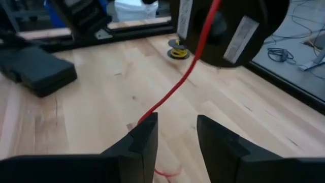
Seen from the hand camera, aiming at the black spool at (x=229, y=25) calls for a shift up.
The black case at (x=35, y=68) lies roughly 0.355 m from the fingertips.
Measured sideways from the fingers, the position of the black spool at (x=229, y=25) is 0.038 m right.
